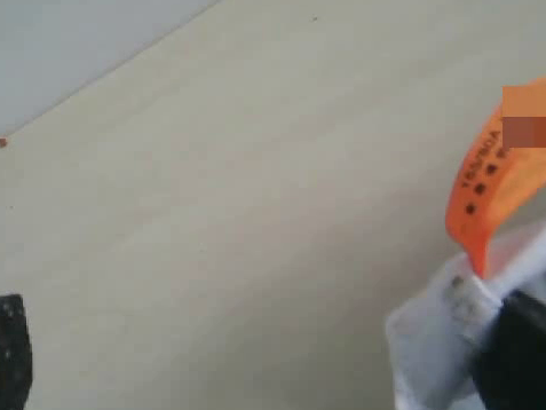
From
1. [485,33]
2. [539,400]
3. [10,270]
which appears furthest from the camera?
[10,270]

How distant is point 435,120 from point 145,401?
15.9 centimetres

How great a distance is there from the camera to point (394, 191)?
216 mm

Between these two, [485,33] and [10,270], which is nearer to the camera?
[485,33]

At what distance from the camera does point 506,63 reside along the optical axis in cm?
21.6

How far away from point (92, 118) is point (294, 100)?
12.0 centimetres

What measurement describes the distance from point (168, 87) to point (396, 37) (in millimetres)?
116

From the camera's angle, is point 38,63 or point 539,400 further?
point 38,63

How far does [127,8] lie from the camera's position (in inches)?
11.15

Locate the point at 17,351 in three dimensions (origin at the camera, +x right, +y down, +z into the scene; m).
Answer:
(-0.051, 0.029, 0.113)

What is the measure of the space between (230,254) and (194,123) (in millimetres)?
72

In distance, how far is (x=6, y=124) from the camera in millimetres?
324

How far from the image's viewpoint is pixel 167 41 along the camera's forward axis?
0.298m

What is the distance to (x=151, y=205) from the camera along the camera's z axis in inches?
10.35

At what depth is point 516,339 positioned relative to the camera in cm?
10.4

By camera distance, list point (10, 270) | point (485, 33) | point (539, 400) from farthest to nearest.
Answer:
point (10, 270) → point (485, 33) → point (539, 400)

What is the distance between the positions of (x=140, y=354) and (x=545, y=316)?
17.5 cm

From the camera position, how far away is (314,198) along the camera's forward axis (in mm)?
229

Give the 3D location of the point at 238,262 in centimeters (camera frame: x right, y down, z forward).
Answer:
(-1.4, 2.4, 23.3)

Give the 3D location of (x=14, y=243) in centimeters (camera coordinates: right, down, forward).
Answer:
(-13.6, 2.0, 29.3)

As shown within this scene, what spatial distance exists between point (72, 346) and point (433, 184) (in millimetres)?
170

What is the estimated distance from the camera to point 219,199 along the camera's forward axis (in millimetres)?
248
